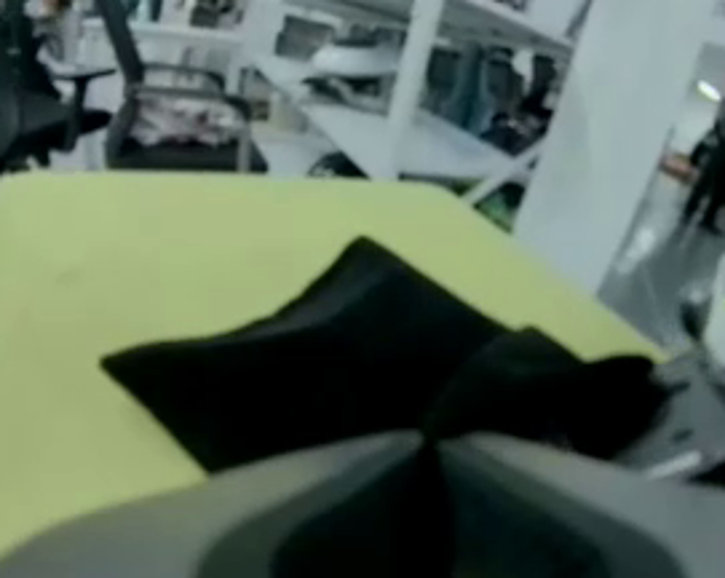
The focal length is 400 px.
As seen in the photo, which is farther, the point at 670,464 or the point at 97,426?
the point at 97,426

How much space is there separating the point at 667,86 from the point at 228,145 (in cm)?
132.7

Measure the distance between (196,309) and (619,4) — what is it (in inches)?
42.12

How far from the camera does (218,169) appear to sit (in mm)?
1201

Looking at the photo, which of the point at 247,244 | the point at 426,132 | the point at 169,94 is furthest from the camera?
the point at 426,132

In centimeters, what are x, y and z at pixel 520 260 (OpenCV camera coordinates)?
(19.6, -3.3, 47.7)

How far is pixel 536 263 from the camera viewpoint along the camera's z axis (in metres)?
0.476

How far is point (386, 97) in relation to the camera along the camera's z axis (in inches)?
52.53

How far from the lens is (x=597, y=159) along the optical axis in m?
0.853

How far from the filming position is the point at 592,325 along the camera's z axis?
381mm

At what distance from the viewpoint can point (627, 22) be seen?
2.264ft

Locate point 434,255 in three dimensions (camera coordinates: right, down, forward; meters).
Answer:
(0.081, -0.037, 0.449)

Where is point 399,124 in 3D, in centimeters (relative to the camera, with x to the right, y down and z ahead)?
(7.4, -34.9, 80.8)

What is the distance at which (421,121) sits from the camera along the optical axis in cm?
142.8

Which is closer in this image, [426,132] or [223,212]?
[223,212]

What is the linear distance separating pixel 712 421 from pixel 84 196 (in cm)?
53.0

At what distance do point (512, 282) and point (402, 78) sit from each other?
0.553 metres

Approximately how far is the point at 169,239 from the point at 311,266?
0.138 meters

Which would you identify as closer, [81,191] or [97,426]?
[97,426]

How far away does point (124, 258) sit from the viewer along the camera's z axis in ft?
1.099

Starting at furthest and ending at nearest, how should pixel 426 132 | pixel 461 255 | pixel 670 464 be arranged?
1. pixel 426 132
2. pixel 461 255
3. pixel 670 464

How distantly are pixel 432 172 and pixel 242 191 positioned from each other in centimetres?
60.0

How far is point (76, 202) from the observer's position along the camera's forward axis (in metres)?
0.384
